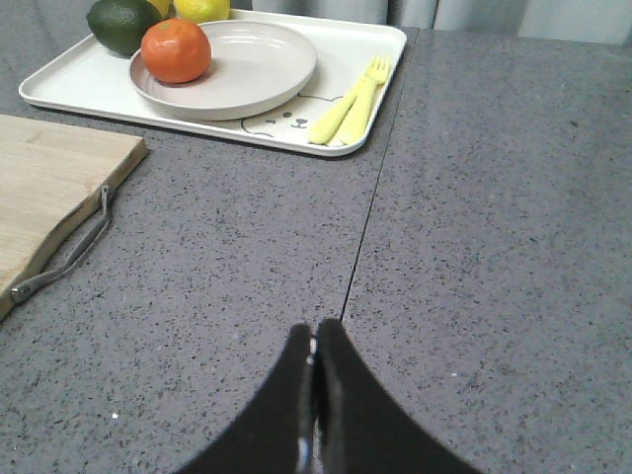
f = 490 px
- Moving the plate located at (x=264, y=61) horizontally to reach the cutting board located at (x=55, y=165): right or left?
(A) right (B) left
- (B) left
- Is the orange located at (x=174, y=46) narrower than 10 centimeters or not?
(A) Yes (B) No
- (A) Yes
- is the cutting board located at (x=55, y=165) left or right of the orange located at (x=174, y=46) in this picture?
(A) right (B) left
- (B) left
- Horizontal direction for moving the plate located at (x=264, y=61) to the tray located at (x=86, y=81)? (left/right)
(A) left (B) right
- (A) left
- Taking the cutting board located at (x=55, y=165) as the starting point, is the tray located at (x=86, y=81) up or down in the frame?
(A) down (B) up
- (B) up
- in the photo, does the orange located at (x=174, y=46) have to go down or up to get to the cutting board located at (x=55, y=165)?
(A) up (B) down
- (B) down
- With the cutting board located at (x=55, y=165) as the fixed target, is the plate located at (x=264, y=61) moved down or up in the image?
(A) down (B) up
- (A) down
